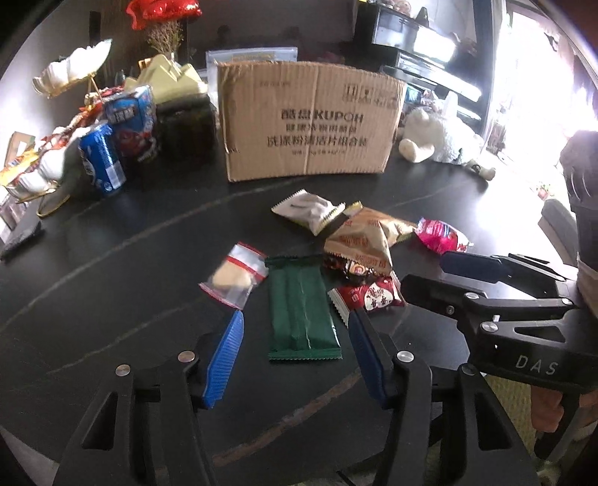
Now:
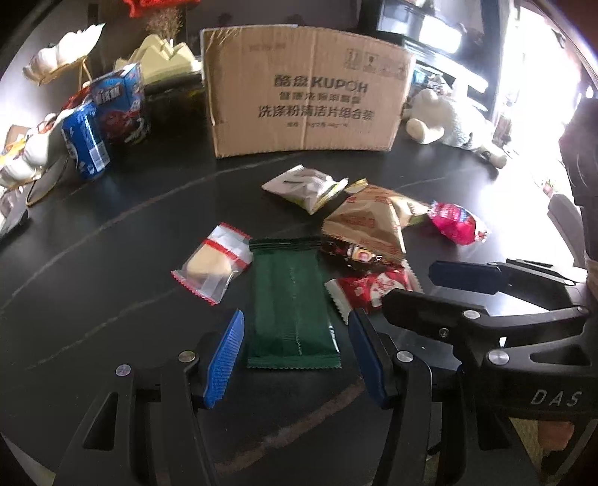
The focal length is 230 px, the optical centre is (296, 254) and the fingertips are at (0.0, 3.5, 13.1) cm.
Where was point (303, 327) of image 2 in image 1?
[311, 326]
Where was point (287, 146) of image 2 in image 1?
[292, 171]
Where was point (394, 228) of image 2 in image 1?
[384, 246]
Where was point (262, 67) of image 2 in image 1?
[271, 102]
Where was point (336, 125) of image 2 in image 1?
[335, 152]
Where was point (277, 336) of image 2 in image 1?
[291, 334]
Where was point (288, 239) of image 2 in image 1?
[296, 256]
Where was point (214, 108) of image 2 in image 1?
[227, 137]
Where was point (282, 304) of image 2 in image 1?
[294, 308]
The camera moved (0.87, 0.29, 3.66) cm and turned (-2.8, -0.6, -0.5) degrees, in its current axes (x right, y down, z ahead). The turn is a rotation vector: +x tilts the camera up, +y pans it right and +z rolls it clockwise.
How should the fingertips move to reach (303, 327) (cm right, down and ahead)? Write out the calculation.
Match in image 1: (311, 326)
Lens distortion: too large to triangulate
Depth ≈ 13.2 cm
Right of the camera = (x − centre x) × depth ÷ focal length = (303 − 296) × 13.2 ÷ 230 = 0.4 cm
Down from the camera = (y − centre y) × depth ÷ focal length = (327 − 254) × 13.2 ÷ 230 = 4.2 cm
Offset = (right, down, depth) − fingertips = (0.4, 4.2, 13.2) − (0.0, 3.5, 13.1) = (0.4, 0.7, 0.1) cm
Between the fingers? yes
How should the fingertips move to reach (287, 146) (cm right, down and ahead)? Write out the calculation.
Match in image 1: (292, 171)
Lens distortion: too large to triangulate
Depth ≈ 24.5 cm
Right of the camera ≈ -0.9 cm
Down from the camera ≈ -12.5 cm
Offset = (right, down, depth) − fingertips = (-0.9, -12.5, 24.5) − (0.0, 3.5, 13.1) = (-0.9, -16.0, 11.4) cm
Between the fingers? no
